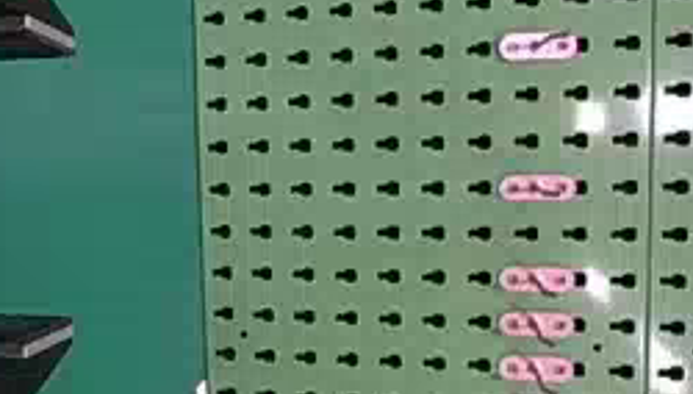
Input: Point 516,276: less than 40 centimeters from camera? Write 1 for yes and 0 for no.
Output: 0
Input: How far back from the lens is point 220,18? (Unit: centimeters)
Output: Its depth is about 71.1 centimeters.
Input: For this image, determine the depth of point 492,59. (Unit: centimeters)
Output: 63.8 centimeters, roughly.
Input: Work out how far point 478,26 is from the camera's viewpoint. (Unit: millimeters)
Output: Approximately 638 millimeters.
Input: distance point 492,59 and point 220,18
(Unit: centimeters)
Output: Roughly 32.2 centimeters.
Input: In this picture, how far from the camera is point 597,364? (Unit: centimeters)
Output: About 66.4 centimeters from the camera.
